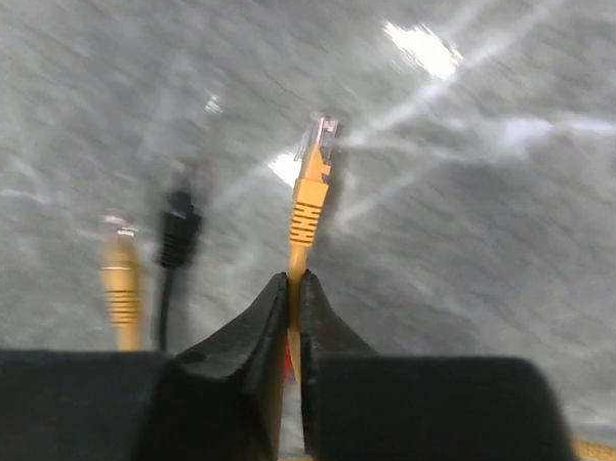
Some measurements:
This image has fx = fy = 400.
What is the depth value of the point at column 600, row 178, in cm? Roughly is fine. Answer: The image puts the point at column 600, row 178 at a depth of 12 cm.
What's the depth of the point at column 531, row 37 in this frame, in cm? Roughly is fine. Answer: The z-distance from the camera to the point at column 531, row 37 is 12 cm.
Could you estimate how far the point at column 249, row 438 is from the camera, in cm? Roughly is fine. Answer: From where the picture was taken, the point at column 249, row 438 is about 7 cm away.
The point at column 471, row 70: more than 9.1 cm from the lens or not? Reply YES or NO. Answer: YES
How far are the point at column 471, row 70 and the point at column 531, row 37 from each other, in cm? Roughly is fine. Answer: Between the point at column 471, row 70 and the point at column 531, row 37, the distance is 2 cm.
